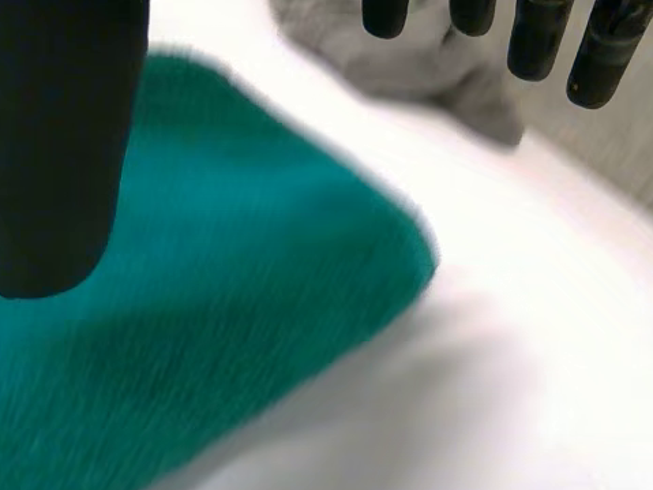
> Kindly provide the distance between the point at (389,180) and the point at (423,346). (Unit: centimeters)
15.2
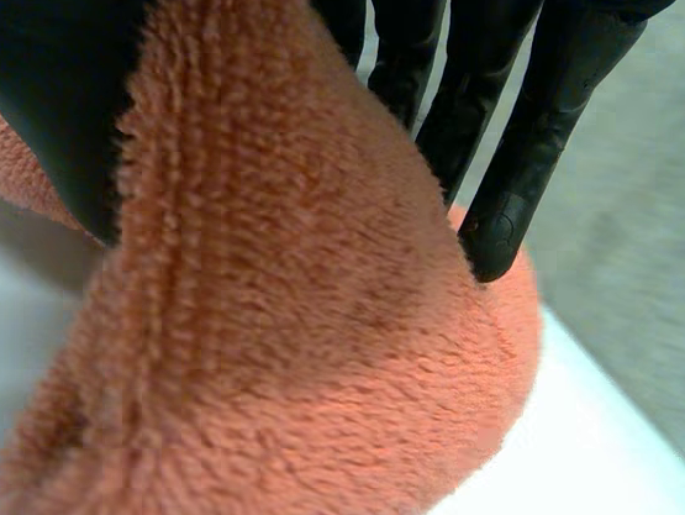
> Kindly provide the distance between the point at (681,47) and the point at (648,124). (Unit: centimeters)
8.4
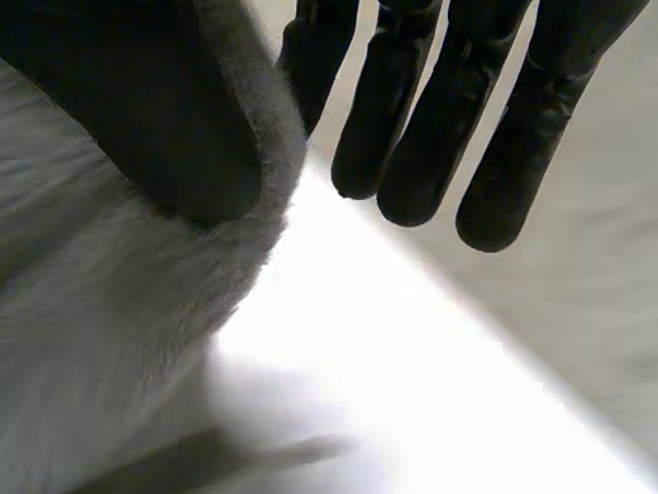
> Kindly provide the distance between the point at (411,276) and the point at (613,247). (Unit: centimeters)
18.7
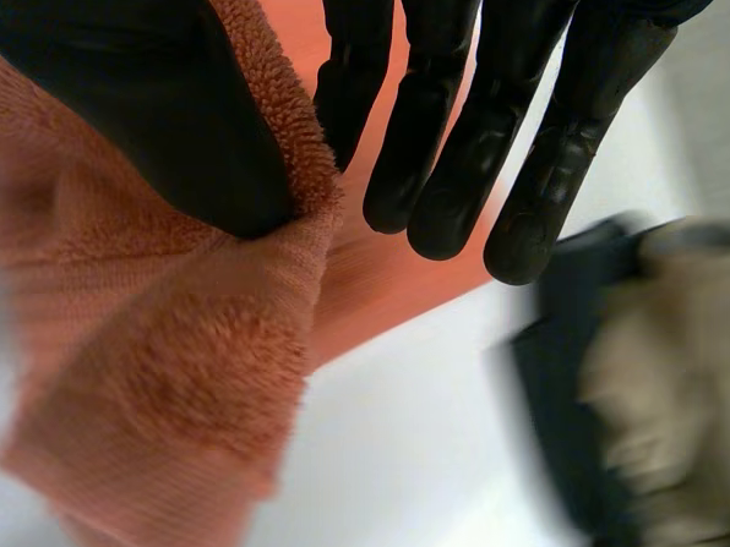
> Kindly provide the distance between the point at (615,463) and the point at (621,375). (Unit: centimeters)
5.0
